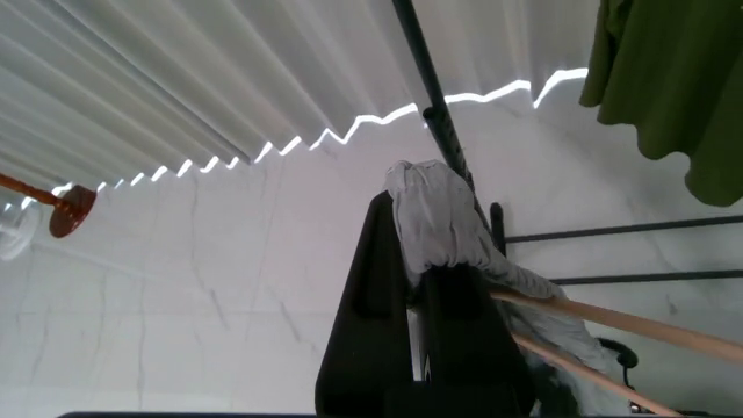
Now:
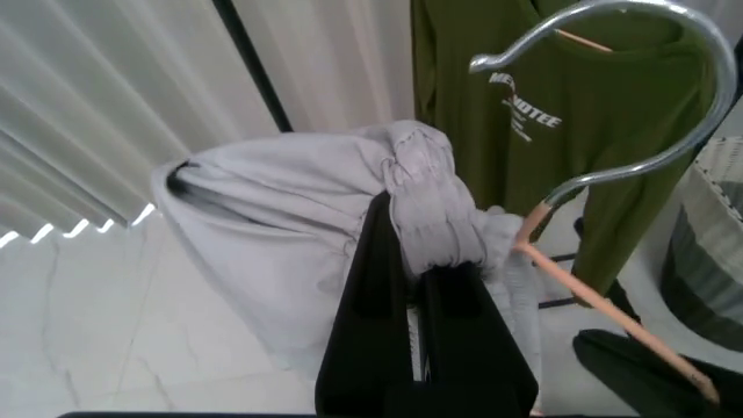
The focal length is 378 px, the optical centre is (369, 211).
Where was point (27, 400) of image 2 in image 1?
[186, 308]
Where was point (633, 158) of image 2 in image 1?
out of view
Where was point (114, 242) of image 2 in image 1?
[240, 177]
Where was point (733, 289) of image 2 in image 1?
out of view
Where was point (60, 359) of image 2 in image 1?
[206, 278]
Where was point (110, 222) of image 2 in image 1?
[236, 159]
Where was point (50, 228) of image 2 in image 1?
[190, 163]
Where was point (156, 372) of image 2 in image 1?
[281, 299]
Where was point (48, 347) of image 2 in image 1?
[196, 267]
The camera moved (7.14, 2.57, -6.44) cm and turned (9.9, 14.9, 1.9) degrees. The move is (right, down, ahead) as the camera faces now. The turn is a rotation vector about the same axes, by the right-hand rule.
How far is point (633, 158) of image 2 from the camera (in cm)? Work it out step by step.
Match in image 1: out of view, so can't triangulate
Depth by eye ≈ 49.5 cm
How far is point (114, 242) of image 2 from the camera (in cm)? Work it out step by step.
Match in image 1: (240, 177)
Lens distortion: small
Without the rotation = (240, 177) rotated by (-9.9, -14.9, -1.9) degrees = (116, 249)
Shift in y = 249 − 242 = 7 px, too small to triangulate
Depth by eye ≈ 166.0 cm
